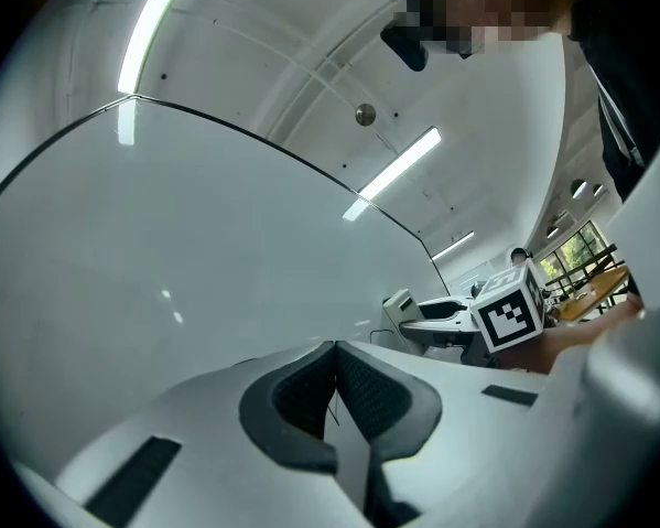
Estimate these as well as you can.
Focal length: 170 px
Prompt: Determine whether the surface at (298, 222) is located at a distance greater than 5.8 inches from the camera. Answer in JSON.
Response: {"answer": true}

Prompt: Where along the depth axis is the surface at (407, 171), counting from the camera? (in inches) Roughly is fine. Answer in JSON.
Response: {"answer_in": 103}

Prompt: Please tell me the depth of the surface at (263, 256) as seen from the camera. (in inches) Roughly is fine. Answer in JSON.
Response: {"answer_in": 8}

Prompt: How much depth separates the surface at (469, 336) from the surface at (403, 136)? (in inches) Roughly is fine. Answer in JSON.
Response: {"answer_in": 74}

Prompt: Estimate depth: the surface at (207, 248). (in inches) Roughly is fine. Answer in JSON.
Response: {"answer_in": 6}

Prompt: Depth reading at the surface at (223, 288)? (in inches) Roughly is fine. Answer in JSON.
Response: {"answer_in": 6}

